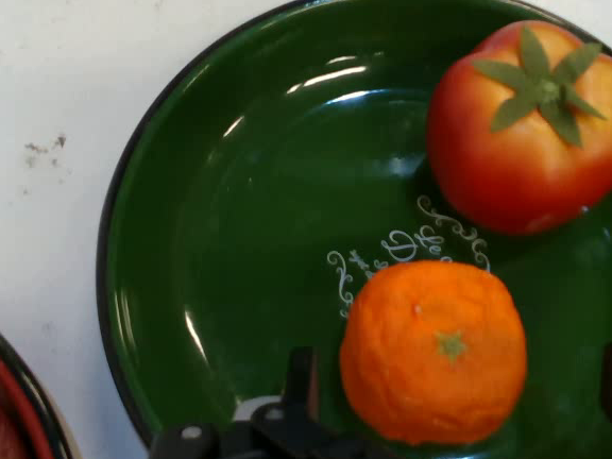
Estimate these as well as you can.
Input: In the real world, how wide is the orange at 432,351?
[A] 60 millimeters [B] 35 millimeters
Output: A
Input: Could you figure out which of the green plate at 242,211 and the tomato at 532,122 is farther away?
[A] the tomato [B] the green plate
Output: B
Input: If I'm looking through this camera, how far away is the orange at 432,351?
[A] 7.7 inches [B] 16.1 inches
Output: A
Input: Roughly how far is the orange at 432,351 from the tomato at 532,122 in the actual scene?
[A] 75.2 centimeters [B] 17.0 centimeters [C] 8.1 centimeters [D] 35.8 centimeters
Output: C
